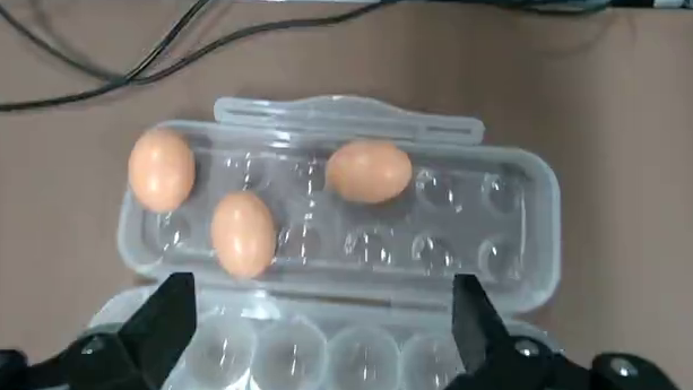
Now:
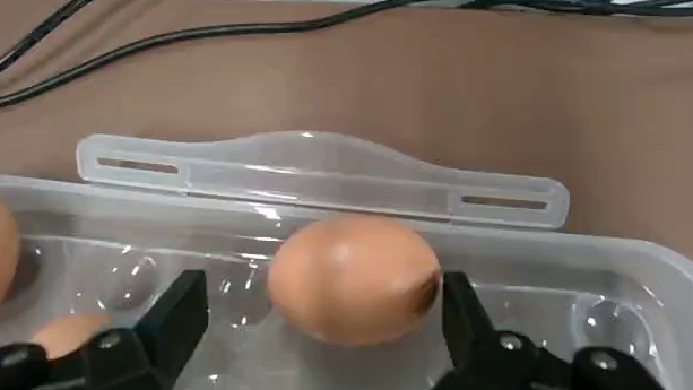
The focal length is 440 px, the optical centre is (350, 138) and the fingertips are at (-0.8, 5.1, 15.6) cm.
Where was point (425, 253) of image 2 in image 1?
[401, 161]
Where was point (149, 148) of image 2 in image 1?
[253, 104]
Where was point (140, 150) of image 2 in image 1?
[248, 105]
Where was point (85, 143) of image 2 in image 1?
[218, 102]
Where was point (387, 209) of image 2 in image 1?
[384, 134]
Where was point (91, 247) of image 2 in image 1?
[226, 155]
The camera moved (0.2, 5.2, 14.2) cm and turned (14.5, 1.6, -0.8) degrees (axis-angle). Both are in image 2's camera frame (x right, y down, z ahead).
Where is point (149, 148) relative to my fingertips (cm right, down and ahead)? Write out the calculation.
Match in image 1: (253, 104)
Lens distortion: small
Without the rotation = (253, 104) rotated by (-14.5, -1.6, 0.8) degrees = (238, 215)
Parallax in x = 238 - 149 = 89 px
Pixels from centre = 238 - 350 = -112 px
Depth = (focal length × move right - pixels from centre × move ahead) / parallax = (440 × 0.2 - (-112) × 14.2) / 89 = (88 - (-1590.4)) / 89 = 1678.4 / 89 = 18.9 cm
Right of the camera = (x - centre x) × depth / focal length = (149 - 350) × 18.9 / 440 = -8.6 cm
Down from the camera = (y - centre y) × depth / focal length = (148 - 138) × 18.9 / 440 = 0.4 cm
From the fingertips = (right, down, depth) - fingertips = (-8.6, 0.4, 18.9) - (-0.8, 5.1, 15.6) = (-7.8, -4.7, 3.3) cm
Between the fingers? no
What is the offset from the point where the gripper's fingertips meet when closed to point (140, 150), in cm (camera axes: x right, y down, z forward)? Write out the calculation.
Match in image 1: (248, 105)
Lens distortion: small
Without the rotation = (248, 105) rotated by (-14.5, -1.6, 0.8) degrees = (233, 216)
Parallax in x = 233 - 140 = 93 px
Pixels from centre = 233 - 350 = -117 px
Depth = (focal length × move right - pixels from centre × move ahead) / parallax = (440 × 0.2 - (-117) × 14.2) / 93 = (88 - (-1661.4)) / 93 = 1749.4 / 93 = 18.8 cm
Right of the camera = (x - centre x) × depth / focal length = (140 - 350) × 18.8 / 440 = -9.0 cm
Down from the camera = (y - centre y) × depth / focal length = (150 - 138) × 18.8 / 440 = 0.5 cm
From the fingertips = (right, down, depth) - fingertips = (-9.0, 0.5, 18.8) - (-0.8, 5.1, 15.6) = (-8.2, -4.6, 3.2) cm
Between the fingers? no
